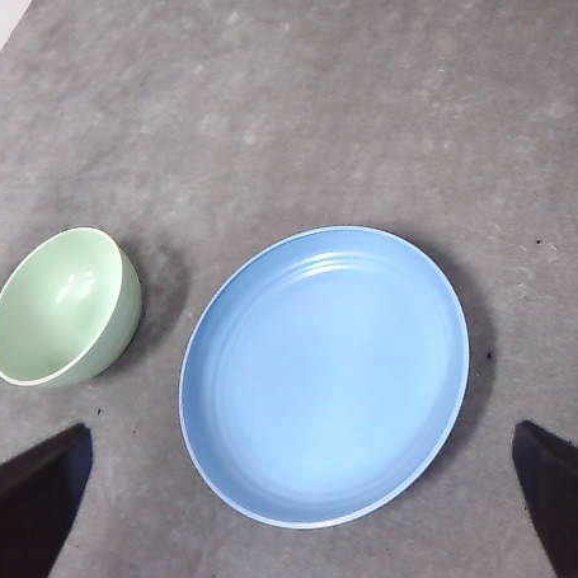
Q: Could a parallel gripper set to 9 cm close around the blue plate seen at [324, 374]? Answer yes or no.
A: no
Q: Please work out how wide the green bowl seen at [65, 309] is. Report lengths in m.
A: It measures about 0.132 m.
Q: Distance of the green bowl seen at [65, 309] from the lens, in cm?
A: Close to 52.4 cm.
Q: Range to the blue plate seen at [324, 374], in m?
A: Approximately 0.379 m.
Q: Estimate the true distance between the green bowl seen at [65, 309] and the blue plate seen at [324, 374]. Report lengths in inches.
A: Estimated: 10.9 in.
